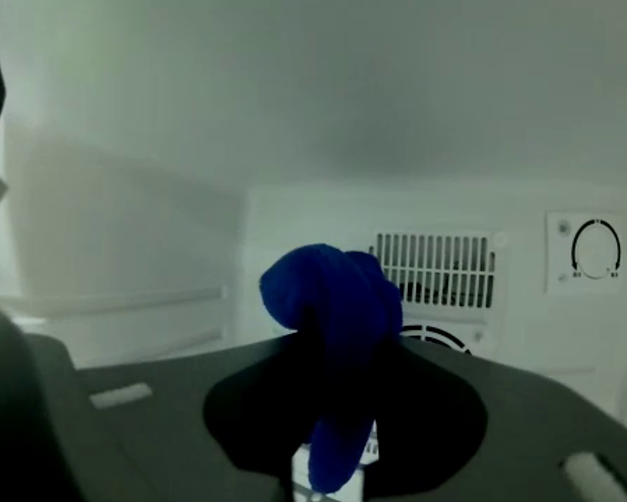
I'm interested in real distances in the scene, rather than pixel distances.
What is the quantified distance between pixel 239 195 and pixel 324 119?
14.0 centimetres

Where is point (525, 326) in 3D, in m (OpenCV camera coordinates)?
(0.132, 0.054, 0.092)

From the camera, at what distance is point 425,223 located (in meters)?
0.128

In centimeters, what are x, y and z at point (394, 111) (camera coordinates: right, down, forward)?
(3.1, -5.6, 7.0)

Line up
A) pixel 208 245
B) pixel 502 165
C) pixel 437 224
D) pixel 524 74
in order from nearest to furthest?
pixel 524 74, pixel 502 165, pixel 437 224, pixel 208 245

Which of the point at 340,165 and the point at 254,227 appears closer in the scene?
the point at 340,165

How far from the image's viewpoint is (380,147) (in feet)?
0.328

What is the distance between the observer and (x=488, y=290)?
107 millimetres

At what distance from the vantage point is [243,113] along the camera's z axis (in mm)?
84

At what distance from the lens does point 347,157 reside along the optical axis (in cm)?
11.7

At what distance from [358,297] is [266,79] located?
0.297 feet

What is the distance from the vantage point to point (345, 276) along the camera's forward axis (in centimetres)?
8.9

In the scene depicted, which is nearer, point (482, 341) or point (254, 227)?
point (482, 341)

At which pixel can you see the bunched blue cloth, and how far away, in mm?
(330, 295), 88 mm

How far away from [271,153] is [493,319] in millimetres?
178

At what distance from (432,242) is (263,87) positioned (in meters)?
0.128

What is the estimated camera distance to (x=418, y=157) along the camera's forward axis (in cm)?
10.1

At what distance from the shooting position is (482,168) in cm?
9.4

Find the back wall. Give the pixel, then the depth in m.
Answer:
(320, 231), 0.168 m
